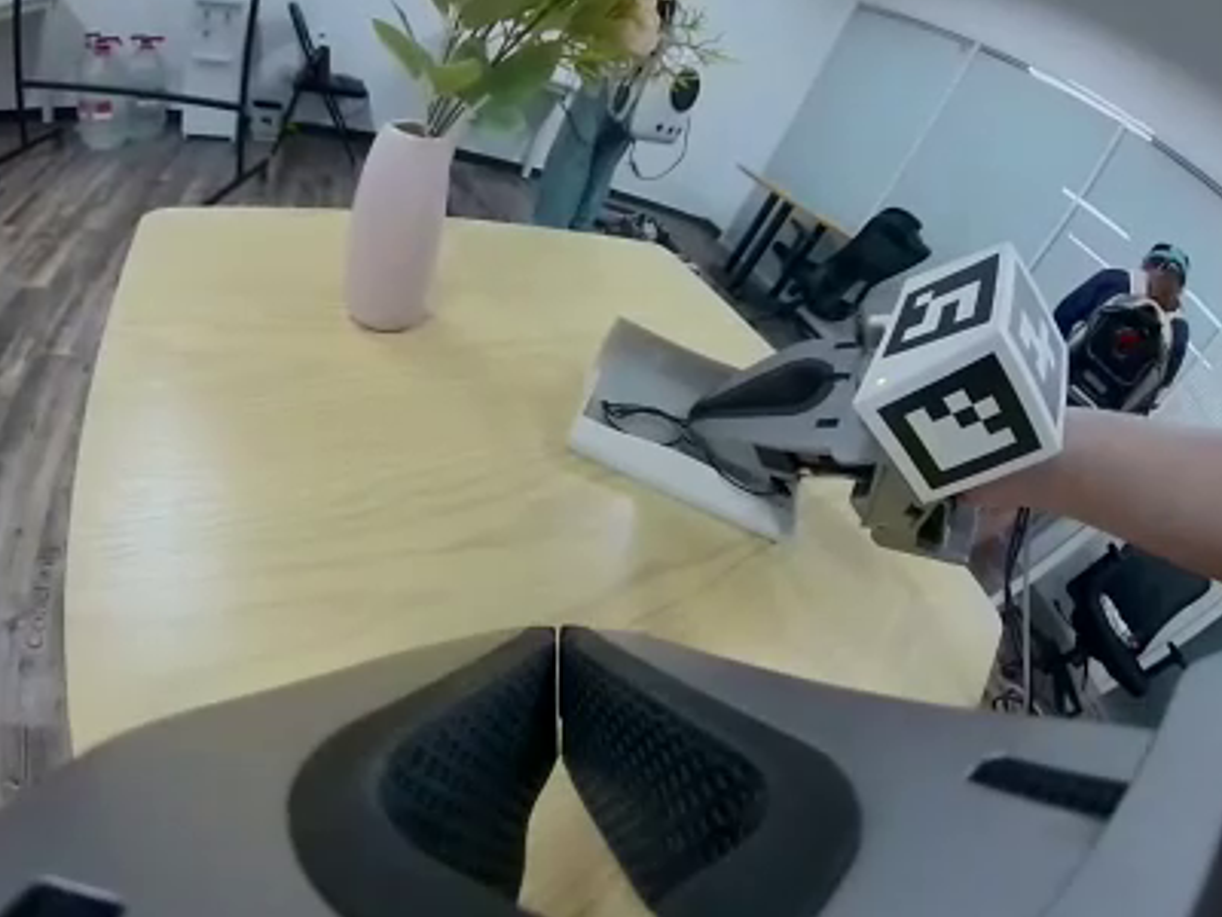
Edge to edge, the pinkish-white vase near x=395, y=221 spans 5.3cm.
